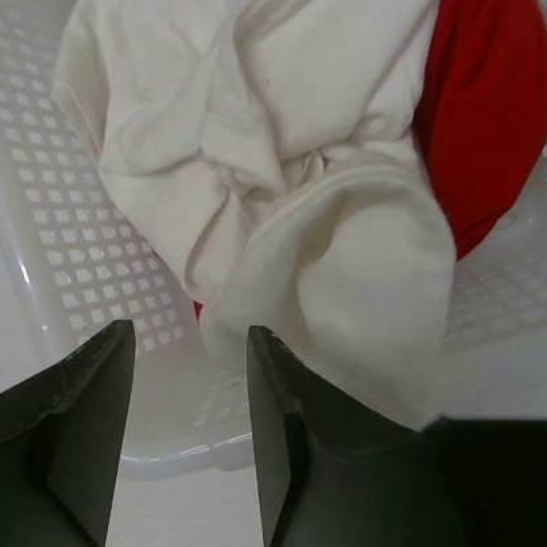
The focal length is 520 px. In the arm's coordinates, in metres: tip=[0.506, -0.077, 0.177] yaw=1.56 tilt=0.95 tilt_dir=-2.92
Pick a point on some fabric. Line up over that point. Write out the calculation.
Fabric: pixel (483, 118)
Going straight down, the gripper lands at: (214, 332)
Offset right in the picture ≈ 0.090 m
Offset up in the picture ≈ 0.081 m
Picture right, in the arm's axes = (cos(yaw), sin(yaw)) = (cos(1.56), sin(1.56)) = (0.011, 1.000)
Picture up, in the arm's axes = (-sin(yaw), cos(yaw)) = (-1.000, 0.011)
Move = offset right * picture right + offset up * picture up = 0.090 * (0.011, 1.000) + 0.081 * (-1.000, 0.011) = (-0.080, 0.091) m
Target = tip + move = (0.506, -0.077) + (-0.080, 0.091) = (0.426, 0.014) m
Length of the move = sqrt((-0.080)^2 + 0.091^2) = 0.121 m
Lined up to begin with (within 0.02 m)? 0.121 >= 0.02, so no
